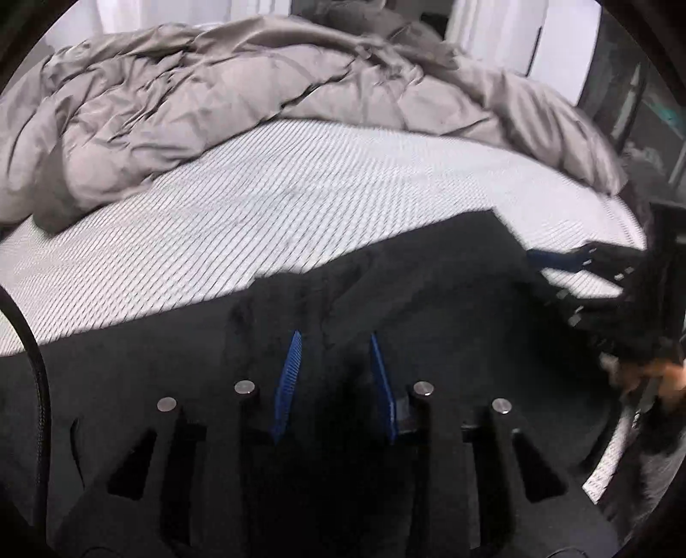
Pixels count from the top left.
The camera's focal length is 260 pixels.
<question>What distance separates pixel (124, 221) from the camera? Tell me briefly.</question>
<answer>Roughly 26.8 cm from the viewpoint.</answer>
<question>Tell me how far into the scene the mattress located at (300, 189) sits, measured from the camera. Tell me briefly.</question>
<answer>I'd say 31.4 cm.</answer>
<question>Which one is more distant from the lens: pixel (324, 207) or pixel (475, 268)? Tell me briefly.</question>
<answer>I think pixel (324, 207).</answer>
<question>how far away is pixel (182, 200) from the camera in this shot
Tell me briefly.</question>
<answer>The depth is 29.7 cm.</answer>
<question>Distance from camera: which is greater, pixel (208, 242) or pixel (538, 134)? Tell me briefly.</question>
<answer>Pixel (538, 134) is farther.</answer>
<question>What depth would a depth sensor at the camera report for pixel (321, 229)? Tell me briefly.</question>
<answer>Close to 26.6 cm.</answer>
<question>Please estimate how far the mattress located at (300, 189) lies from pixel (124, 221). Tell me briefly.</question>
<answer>I get 25.0 cm.</answer>
